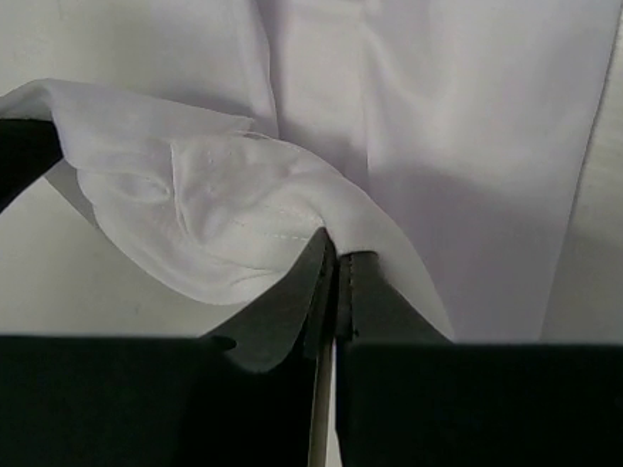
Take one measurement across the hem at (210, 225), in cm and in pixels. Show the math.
Actual span: about 7.1 cm
Edge pixels: (195, 299), (234, 117)
Span in the image = sqrt((234 - 195)^2 + (299 - 117)^2) = 186 px
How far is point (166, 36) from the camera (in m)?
0.296
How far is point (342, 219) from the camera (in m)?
0.154
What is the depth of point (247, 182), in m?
0.196
